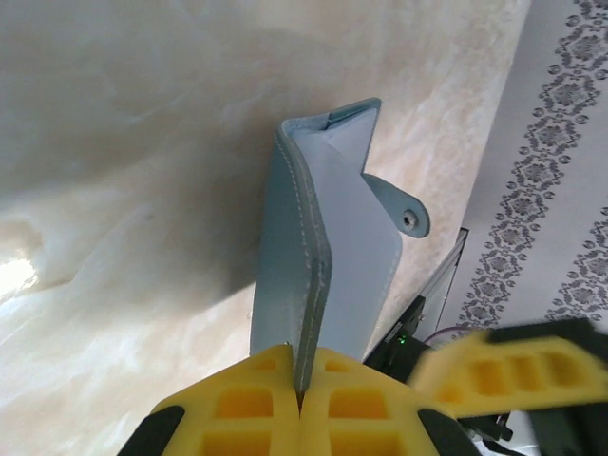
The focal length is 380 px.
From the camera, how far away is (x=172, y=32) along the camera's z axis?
0.111 m

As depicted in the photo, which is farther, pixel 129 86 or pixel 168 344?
pixel 168 344

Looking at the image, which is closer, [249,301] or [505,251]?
[249,301]

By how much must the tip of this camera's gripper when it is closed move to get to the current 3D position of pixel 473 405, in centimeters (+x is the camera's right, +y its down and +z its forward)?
(5.7, 2.2, 2.7)

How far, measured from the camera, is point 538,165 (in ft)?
1.895

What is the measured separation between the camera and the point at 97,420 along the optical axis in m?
0.141

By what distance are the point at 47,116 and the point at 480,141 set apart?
0.521 meters

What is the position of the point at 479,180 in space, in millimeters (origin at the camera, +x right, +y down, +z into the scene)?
(312, -88, 639)

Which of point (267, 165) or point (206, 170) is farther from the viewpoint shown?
point (267, 165)

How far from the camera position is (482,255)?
691 mm

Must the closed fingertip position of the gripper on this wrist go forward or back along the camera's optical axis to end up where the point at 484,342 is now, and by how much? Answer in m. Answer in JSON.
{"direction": "forward", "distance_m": 0.035}

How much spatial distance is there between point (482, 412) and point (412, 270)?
0.344m

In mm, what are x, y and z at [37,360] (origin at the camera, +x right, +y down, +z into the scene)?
(-80, 40, 113)

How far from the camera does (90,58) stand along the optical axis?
9.6 centimetres

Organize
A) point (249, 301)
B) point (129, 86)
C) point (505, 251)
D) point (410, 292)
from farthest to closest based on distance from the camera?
point (505, 251), point (410, 292), point (249, 301), point (129, 86)

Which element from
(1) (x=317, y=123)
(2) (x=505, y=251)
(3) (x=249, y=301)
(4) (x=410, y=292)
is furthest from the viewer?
(2) (x=505, y=251)

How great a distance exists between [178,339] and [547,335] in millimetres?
142

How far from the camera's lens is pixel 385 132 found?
253 millimetres

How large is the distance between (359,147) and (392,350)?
355mm

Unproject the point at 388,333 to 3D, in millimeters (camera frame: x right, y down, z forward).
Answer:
(114, 129, 470)

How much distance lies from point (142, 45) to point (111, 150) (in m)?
0.031

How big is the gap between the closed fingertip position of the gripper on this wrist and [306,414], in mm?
32

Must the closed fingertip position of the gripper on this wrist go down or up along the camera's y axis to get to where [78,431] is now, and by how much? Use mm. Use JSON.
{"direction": "down", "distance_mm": 39}

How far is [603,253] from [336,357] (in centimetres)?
67.3

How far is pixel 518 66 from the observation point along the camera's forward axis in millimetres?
541

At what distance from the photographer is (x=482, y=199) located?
2.131ft

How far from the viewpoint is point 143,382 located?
154 millimetres
